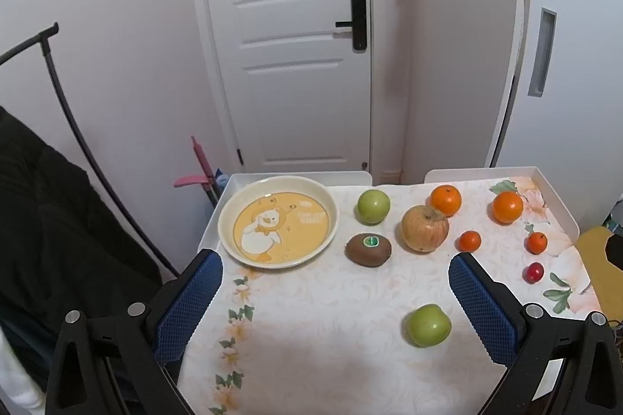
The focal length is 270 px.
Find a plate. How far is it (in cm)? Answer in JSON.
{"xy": [278, 221], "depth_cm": 44.3}
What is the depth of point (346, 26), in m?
1.046
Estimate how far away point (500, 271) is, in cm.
33.9
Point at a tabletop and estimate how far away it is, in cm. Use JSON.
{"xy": [339, 367], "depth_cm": 25.7}
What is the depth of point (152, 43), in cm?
71.1
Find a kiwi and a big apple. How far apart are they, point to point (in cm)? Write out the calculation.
Kiwi: at (368, 249), depth ≈ 35.9 cm
Big apple: at (425, 227), depth ≈ 35.3 cm
Difference across the image ≈ 8.4 cm
Depth difference = 35.9 - 35.3 = 0.6 cm
Total distance = √(difference across the image² + depth difference²) = √(8.4² + 0.6²) = 8.4 cm
